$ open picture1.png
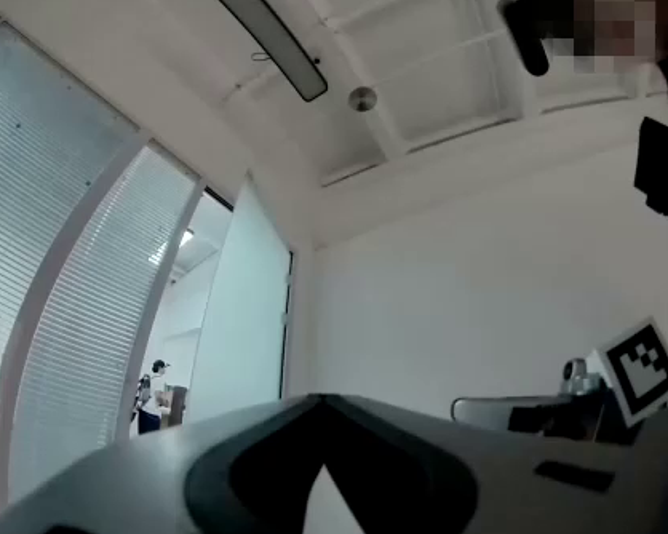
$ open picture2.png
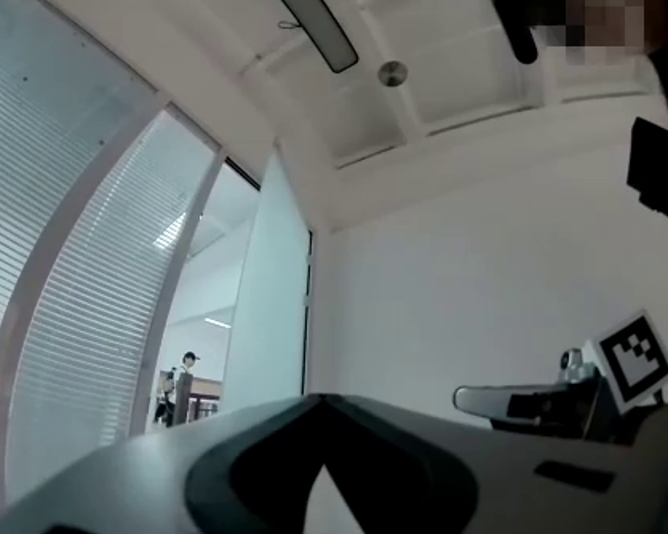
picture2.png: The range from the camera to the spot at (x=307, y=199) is one hundred ninety-five centimetres.
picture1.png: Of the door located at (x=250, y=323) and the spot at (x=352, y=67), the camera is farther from the spot at (x=352, y=67).
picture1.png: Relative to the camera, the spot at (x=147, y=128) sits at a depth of one hundred three centimetres.
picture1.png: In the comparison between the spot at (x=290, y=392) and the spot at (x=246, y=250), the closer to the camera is the spot at (x=246, y=250).
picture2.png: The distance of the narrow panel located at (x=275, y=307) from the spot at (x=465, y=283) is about one hundred fourteen centimetres.
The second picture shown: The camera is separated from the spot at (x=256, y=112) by one hundred sixty-one centimetres.
